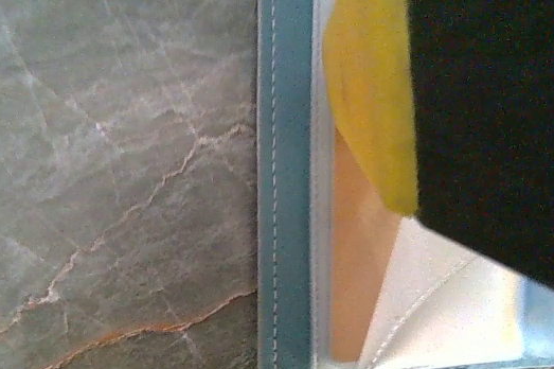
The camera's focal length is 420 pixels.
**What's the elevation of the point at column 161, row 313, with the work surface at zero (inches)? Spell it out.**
Zero inches

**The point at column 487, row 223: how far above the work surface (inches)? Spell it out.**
Two inches

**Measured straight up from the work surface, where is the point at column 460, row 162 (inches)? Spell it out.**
Two inches

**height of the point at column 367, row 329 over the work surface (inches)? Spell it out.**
Zero inches

